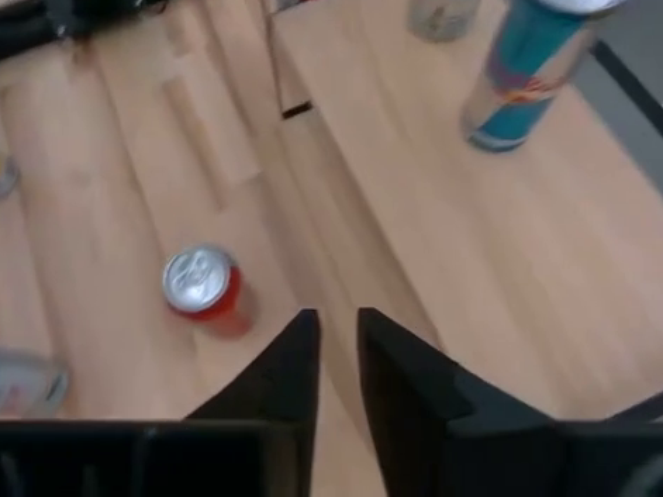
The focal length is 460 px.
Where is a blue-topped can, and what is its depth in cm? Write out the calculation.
Location: (528, 66)
Opposite edges: (498, 31), (567, 79)
Span in pixels = √((567 − 498)² + (79 − 31)²) = 84 px
Actual span ≈ 5.1 cm
Distance = focal length × actual span ÷ span in pixels = 460 × 5.1 ÷ 84 = 27.9 cm
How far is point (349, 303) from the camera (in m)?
0.467
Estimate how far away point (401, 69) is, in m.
0.383
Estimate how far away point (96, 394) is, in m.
0.451
